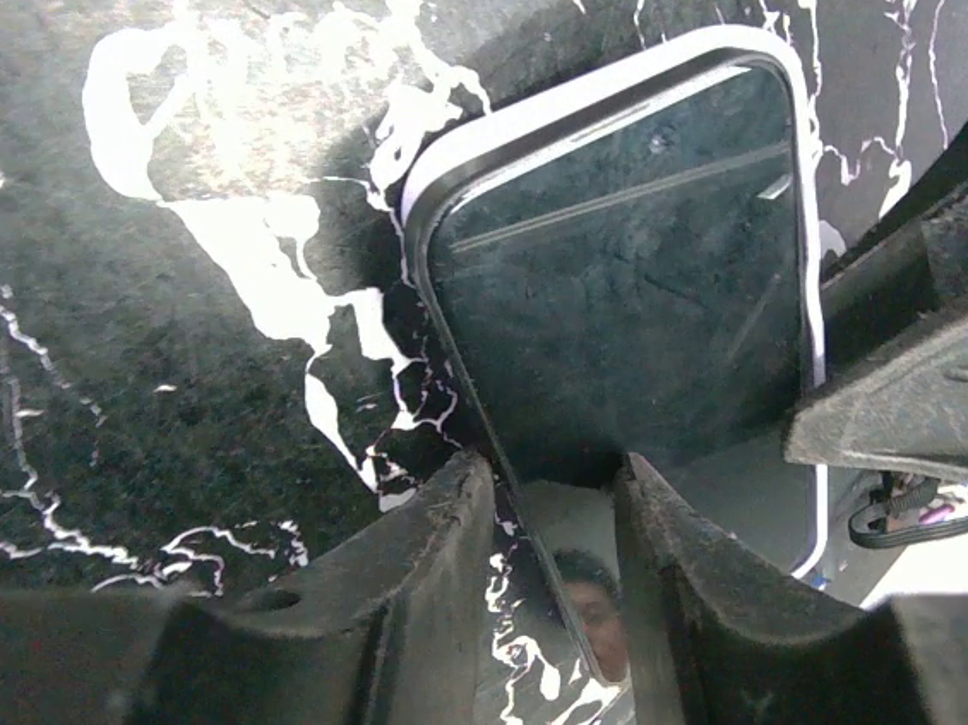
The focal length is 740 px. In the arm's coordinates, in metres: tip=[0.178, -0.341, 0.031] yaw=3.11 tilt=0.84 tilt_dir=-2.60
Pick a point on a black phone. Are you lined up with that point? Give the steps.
Black phone: at (614, 227)
Spot straight below the gripper: (550, 463)
Gap right in the picture ≈ 0.003 m
Gap up in the picture ≈ 0.049 m
Picture right, in the arm's axes = (cos(yaw), sin(yaw)) = (cos(3.11), sin(3.11)) = (-1.000, 0.032)
Picture up, in the arm's axes = (-sin(yaw), cos(yaw)) = (-0.032, -1.000)
Move = gap right × picture right + gap up × picture up = 0.003 × (-1.000, 0.032) + 0.049 × (-0.032, -1.000) = (-0.005, -0.049) m
New position = tip + move = (0.178, -0.341) + (-0.005, -0.049) = (0.173, -0.390) m
Distance to move = √((-0.005)² + (-0.049)²) = 0.049 m
Lined up (within 0.02 m)? 0.049 ≥ 0.02, so no
